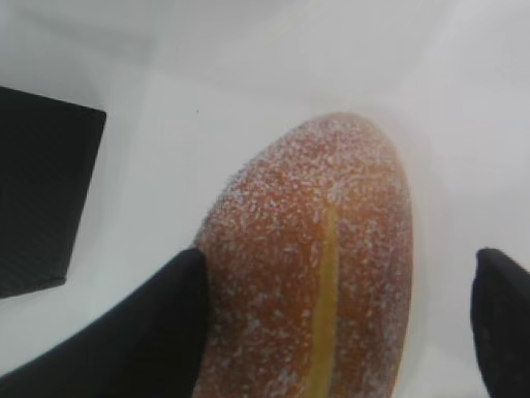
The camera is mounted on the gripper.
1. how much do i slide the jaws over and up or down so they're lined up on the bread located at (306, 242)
1cm to the left / 1cm up
